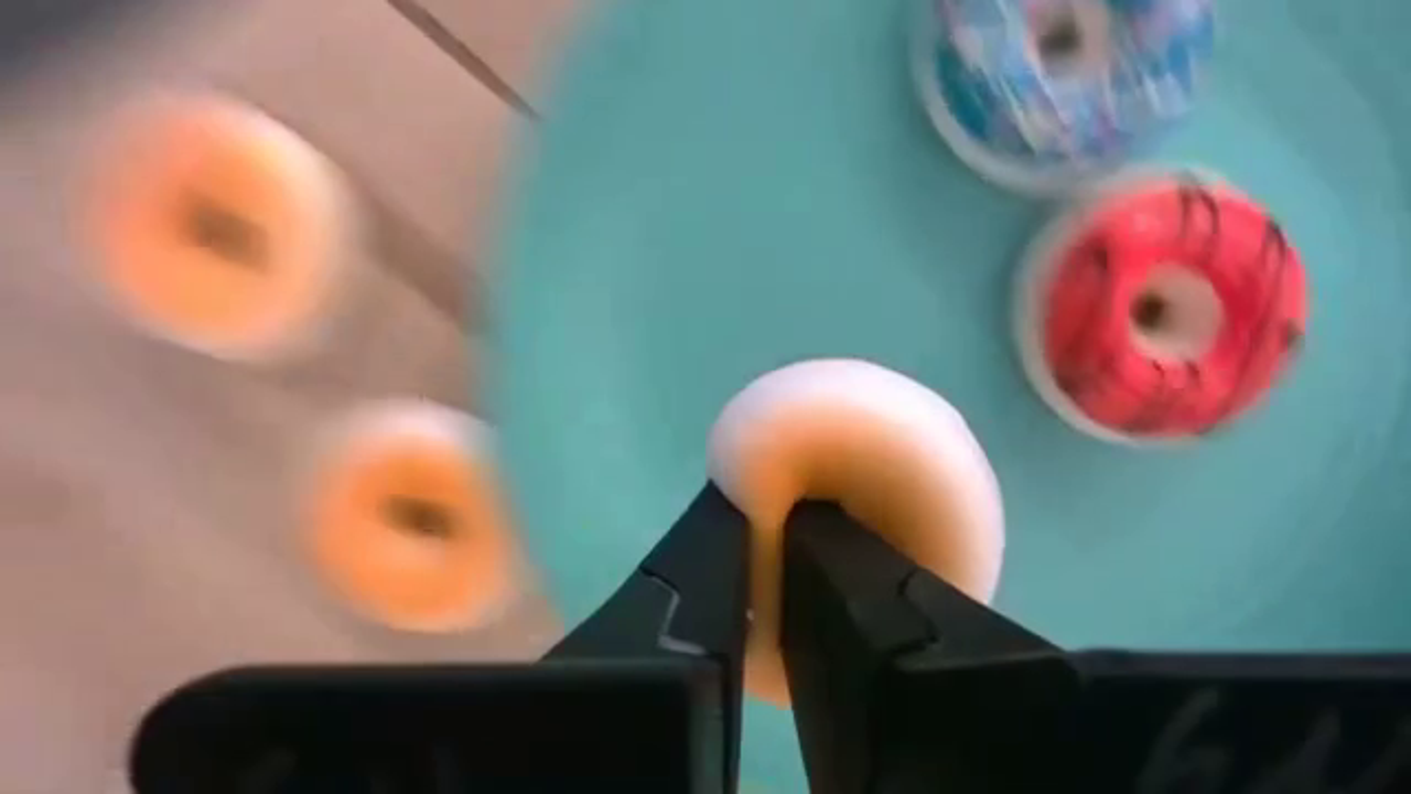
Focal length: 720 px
**Which of the mini orange donut at <408, 539> or the red mini donut at <1162, 285> would a right-to-left scan of the image pass over second?**
the mini orange donut

**In a copy of this image mirrored left-to-right, is the red mini donut at <1162, 285> to the right or left of the mini orange donut at <408, 539>?**
left

